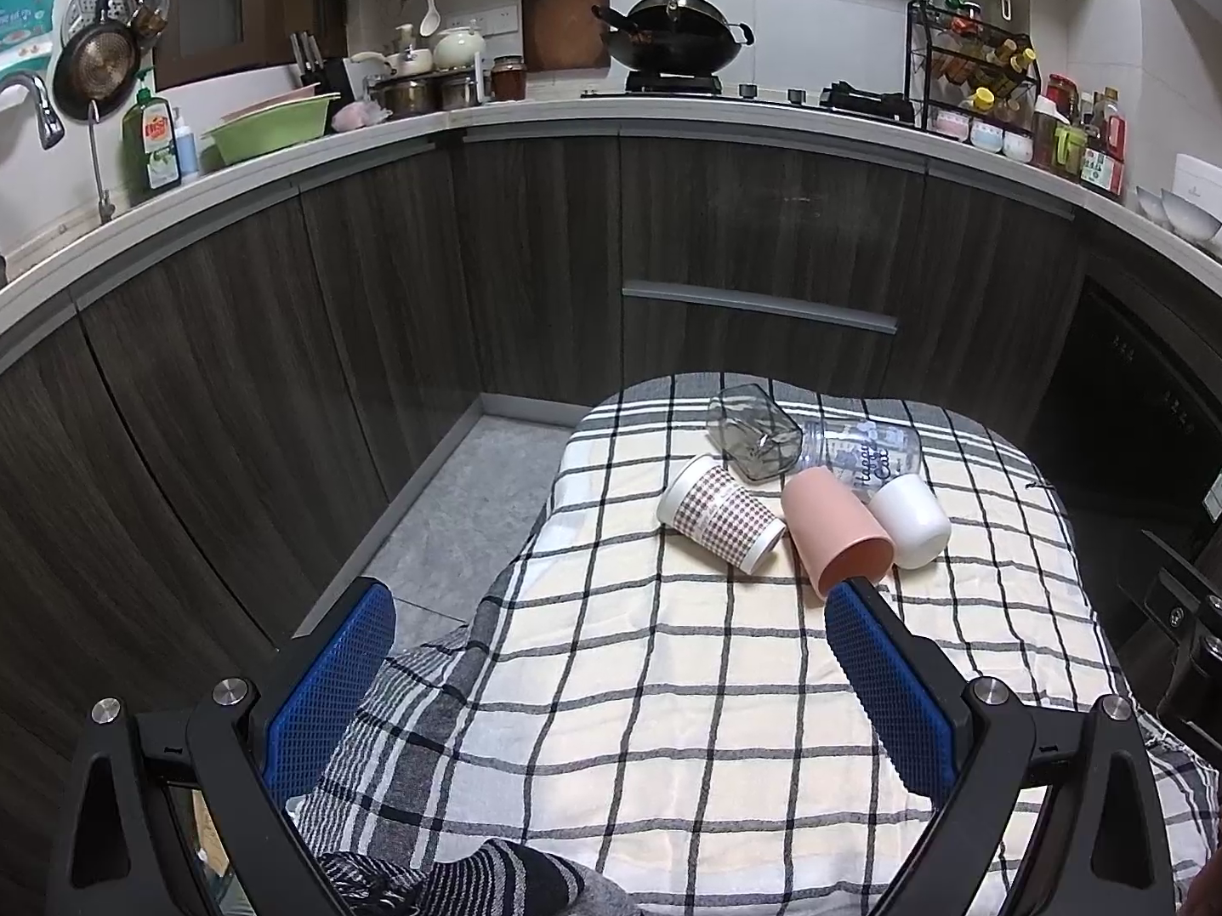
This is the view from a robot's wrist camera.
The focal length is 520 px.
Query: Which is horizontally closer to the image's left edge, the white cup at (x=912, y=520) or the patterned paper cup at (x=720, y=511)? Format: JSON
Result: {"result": "the patterned paper cup"}
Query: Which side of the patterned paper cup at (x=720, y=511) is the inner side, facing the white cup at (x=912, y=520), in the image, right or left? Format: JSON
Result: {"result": "right"}
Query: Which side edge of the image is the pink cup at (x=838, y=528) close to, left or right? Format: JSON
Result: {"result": "right"}
